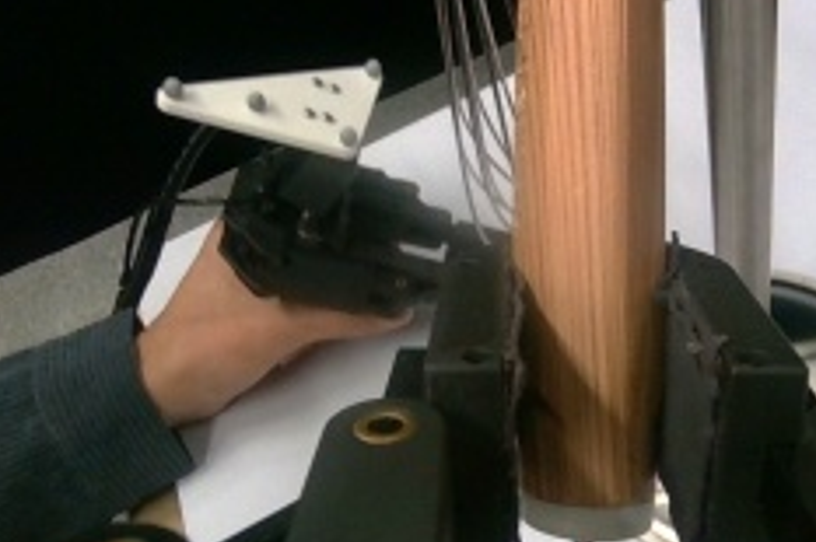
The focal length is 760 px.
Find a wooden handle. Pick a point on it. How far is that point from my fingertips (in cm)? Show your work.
Where the fingertips would meet: pixel (566, 319), depth ~ 11.2 cm
Wooden handle: pixel (586, 152), depth ~ 9.3 cm
Forward = object depth - fingertip depth = 9.3 - 11.2 = -1.9 cm
Right of the fingertips ~ 0.1 cm
Down from the fingertips ~ -2.2 cm
Total distance = sqrt(forward**2 + right**2 + down**2) = sqrt((-1.9)**2 + 0.1**2 + (-2.2)**2) = 2.9 cm
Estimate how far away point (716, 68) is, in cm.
19.6
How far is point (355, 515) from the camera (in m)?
0.060
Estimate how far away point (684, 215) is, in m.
0.407
